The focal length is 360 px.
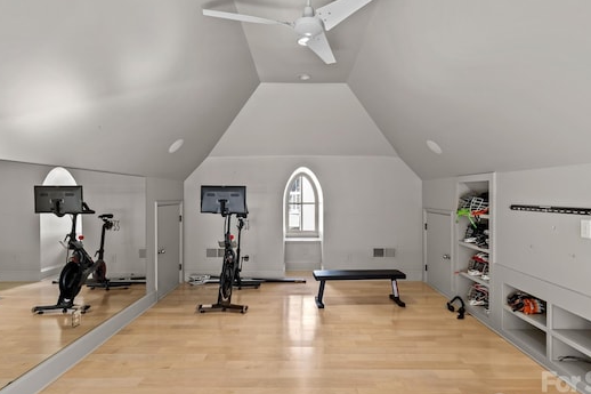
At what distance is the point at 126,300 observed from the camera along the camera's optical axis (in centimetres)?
454

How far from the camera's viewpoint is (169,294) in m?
5.90

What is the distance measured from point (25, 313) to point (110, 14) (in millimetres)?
2488

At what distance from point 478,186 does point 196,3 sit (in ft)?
14.3

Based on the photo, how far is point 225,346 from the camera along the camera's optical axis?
387 cm

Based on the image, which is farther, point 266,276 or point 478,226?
point 266,276

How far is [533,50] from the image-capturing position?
7.71 ft

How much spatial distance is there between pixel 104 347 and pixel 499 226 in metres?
4.59

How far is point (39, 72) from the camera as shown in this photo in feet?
7.45

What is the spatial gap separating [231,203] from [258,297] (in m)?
1.55

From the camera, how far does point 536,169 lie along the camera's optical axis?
11.7 ft

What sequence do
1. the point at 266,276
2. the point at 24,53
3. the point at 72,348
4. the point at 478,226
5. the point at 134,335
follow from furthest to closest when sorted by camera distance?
the point at 266,276 > the point at 478,226 > the point at 134,335 > the point at 72,348 > the point at 24,53

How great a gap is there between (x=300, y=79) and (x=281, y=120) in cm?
99

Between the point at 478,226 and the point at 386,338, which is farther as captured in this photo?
the point at 478,226

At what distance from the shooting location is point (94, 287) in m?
3.94

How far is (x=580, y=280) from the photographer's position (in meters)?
2.98

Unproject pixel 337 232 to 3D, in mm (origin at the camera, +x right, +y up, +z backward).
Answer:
(799, -678, -6975)

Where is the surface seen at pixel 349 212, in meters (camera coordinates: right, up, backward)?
(1.04, -0.31, -6.98)

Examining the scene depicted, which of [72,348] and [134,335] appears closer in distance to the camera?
[72,348]

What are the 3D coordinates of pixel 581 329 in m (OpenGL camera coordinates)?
(2.58, -1.19, -3.29)

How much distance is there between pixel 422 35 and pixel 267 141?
3.76 metres

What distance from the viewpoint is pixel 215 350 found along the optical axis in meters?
3.78

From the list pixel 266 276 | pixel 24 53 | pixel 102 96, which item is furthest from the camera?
pixel 266 276
